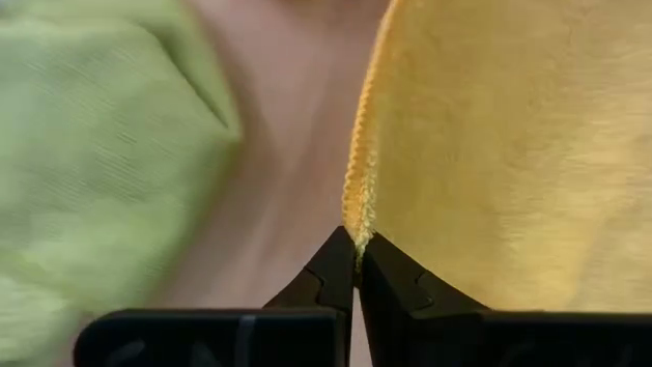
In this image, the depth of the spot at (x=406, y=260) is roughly 7.8 centimetres.
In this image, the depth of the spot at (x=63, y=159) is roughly 12.6 centimetres.
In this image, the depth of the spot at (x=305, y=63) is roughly 15.1 centimetres.
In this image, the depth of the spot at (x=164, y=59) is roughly 12.8 centimetres.
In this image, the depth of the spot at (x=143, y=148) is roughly 12.8 centimetres.
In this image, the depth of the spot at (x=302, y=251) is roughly 15.4 centimetres.
